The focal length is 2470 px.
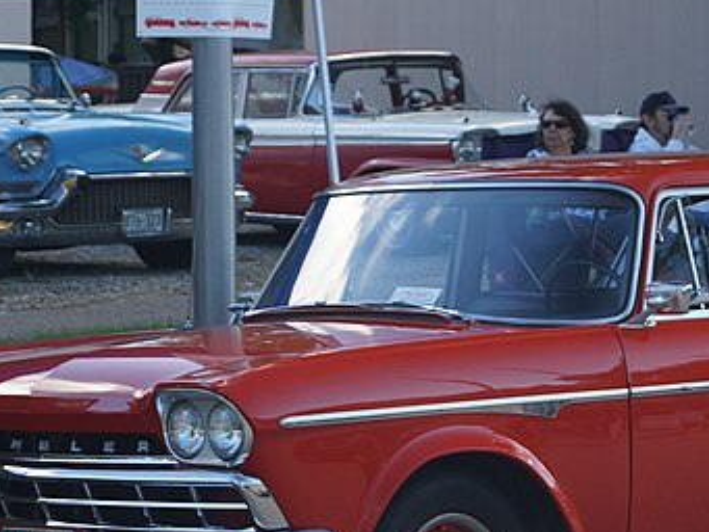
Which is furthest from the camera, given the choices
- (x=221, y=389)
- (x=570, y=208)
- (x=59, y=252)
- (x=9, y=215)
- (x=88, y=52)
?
(x=88, y=52)

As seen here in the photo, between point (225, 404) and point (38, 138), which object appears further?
point (38, 138)

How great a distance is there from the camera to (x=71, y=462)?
6.89 metres

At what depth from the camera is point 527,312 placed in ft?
24.9

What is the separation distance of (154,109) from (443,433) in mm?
15154

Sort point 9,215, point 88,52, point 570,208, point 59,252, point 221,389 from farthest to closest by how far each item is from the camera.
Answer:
point 88,52 → point 59,252 → point 9,215 → point 570,208 → point 221,389

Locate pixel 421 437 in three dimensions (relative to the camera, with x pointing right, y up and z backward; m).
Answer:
(0.18, -0.48, -6.86)

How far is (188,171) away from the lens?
18.3 metres

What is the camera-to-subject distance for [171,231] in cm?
1834

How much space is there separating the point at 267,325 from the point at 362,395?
43.4 inches

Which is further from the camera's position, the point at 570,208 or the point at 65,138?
the point at 65,138

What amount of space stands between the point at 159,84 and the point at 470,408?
15761 millimetres

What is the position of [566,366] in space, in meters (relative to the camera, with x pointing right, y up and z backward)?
(0.62, -0.30, -7.25)

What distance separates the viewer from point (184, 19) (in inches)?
371

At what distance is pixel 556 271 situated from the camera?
302 inches

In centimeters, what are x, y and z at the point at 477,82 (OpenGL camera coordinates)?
(133, 200, -2693)

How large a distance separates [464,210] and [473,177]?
18cm

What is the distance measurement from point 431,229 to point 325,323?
0.51 metres

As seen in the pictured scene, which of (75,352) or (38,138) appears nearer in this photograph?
(75,352)

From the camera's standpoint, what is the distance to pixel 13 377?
7168mm

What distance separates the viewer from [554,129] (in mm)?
12563

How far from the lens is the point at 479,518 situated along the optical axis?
7037 mm

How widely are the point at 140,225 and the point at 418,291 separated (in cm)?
1042
